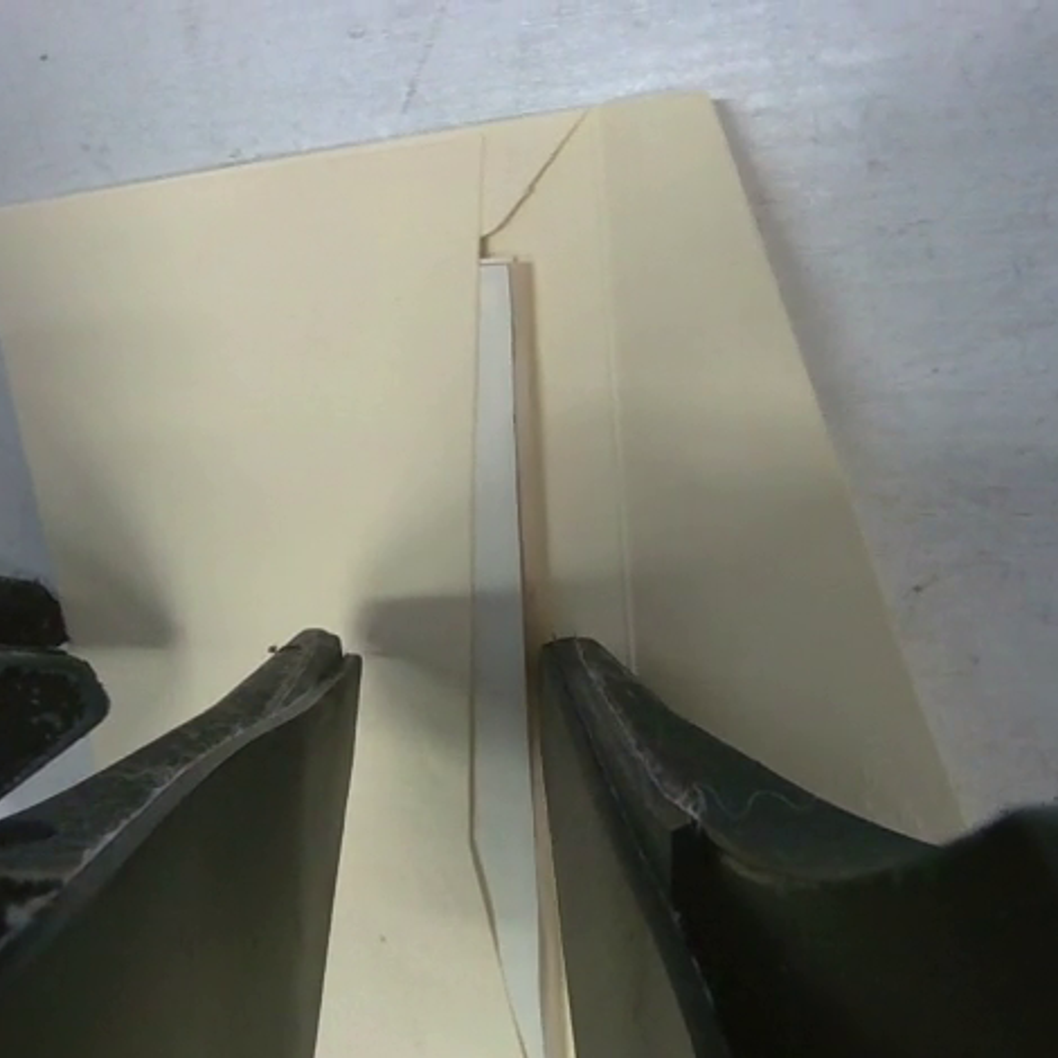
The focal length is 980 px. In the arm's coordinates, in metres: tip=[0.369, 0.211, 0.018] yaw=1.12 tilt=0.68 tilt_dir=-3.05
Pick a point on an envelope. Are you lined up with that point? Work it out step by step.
Envelope: at (232, 305)
Going straight down, the gripper lands at: (458, 642)
Error right in the image ≈ -0.039 m
Error up in the image ≈ 0.051 m
Image right, in the arm's axes = (cos(yaw), sin(yaw)) = (cos(1.12), sin(1.12)) = (0.436, 0.900)
Image up, in the arm's axes = (-sin(yaw), cos(yaw)) = (-0.900, 0.436)
Move = error right × image right + error up × image up = -0.039 × (0.436, 0.900) + 0.051 × (-0.900, 0.436) = (-0.063, -0.013) m
Goal = tip + move = (0.369, 0.211) + (-0.063, -0.013) = (0.306, 0.198) m
Distance to move = √((-0.063)² + (-0.013)²) = 0.064 m
Lined up (within 0.02 m)? 0.064 ≥ 0.02, so no
